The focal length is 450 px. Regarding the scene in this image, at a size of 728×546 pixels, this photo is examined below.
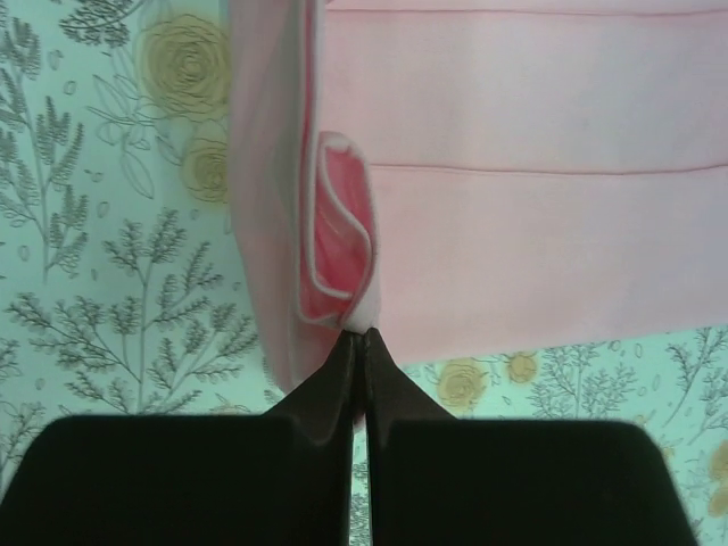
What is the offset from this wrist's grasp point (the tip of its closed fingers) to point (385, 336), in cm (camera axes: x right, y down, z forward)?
(1.2, 1.1, 8.5)

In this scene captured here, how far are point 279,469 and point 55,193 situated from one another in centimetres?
19.7

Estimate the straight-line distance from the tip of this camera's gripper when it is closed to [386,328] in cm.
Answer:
8.5

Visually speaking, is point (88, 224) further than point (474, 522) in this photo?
Yes

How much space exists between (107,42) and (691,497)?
459 mm

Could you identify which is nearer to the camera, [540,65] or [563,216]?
[540,65]

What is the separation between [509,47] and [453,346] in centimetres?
15.2

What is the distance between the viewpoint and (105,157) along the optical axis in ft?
0.597

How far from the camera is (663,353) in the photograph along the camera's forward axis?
28.4 centimetres

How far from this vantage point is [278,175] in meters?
0.171

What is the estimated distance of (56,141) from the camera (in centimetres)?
17.6

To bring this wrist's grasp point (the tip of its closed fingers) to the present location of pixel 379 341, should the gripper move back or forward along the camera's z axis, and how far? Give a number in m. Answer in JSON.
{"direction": "back", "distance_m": 0.021}

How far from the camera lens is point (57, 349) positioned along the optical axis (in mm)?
199

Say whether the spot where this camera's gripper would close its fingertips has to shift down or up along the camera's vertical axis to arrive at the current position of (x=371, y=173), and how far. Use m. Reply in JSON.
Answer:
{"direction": "up", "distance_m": 0.068}

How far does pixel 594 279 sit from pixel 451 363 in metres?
0.096

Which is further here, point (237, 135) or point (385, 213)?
point (385, 213)

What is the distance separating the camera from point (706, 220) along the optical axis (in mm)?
261

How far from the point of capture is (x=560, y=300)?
254 millimetres

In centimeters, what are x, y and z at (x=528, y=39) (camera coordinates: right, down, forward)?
(7.7, -11.2, 20.8)

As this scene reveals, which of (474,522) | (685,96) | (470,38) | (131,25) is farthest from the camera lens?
(685,96)

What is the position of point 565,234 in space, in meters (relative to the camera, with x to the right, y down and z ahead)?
(0.110, -0.023, 0.242)

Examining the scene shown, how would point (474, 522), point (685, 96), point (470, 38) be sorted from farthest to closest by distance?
point (685, 96) → point (470, 38) → point (474, 522)

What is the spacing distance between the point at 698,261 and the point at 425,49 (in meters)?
0.211

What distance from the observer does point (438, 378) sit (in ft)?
0.820

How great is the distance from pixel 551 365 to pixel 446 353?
70mm

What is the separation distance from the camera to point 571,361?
10.57 inches

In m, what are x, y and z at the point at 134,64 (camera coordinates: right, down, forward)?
(-0.091, -0.085, 0.175)
